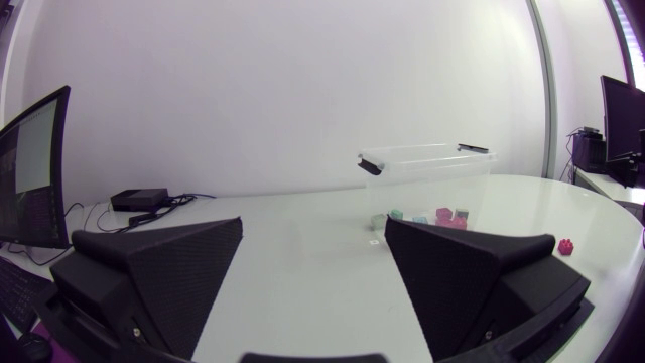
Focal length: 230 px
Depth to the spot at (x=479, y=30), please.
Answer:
27.9 in
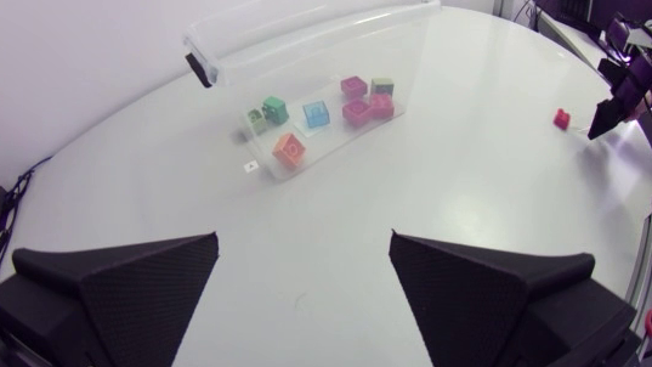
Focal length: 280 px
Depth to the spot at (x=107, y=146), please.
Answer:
16.7 in
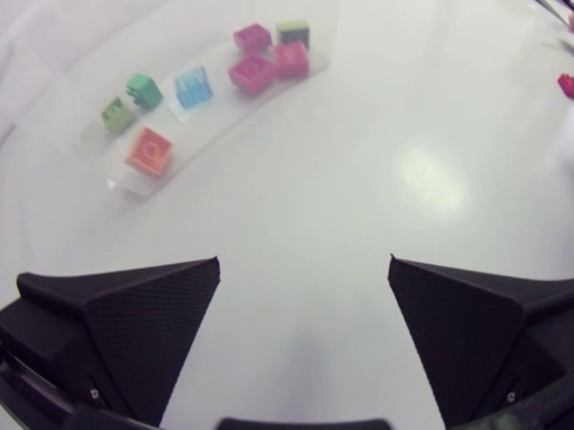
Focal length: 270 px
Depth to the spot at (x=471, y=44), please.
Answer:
9.6 in
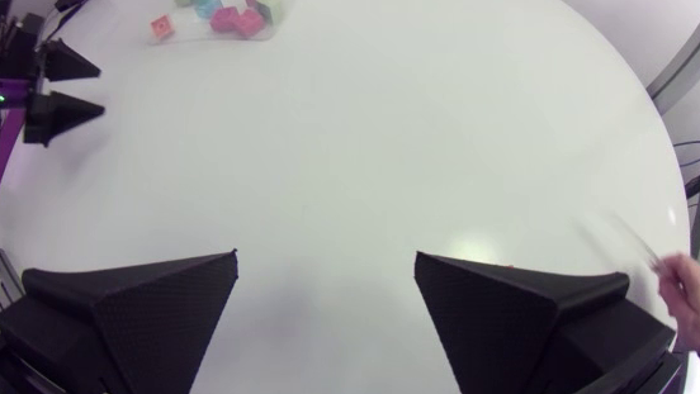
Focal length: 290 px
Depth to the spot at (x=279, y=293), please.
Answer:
9.1 in
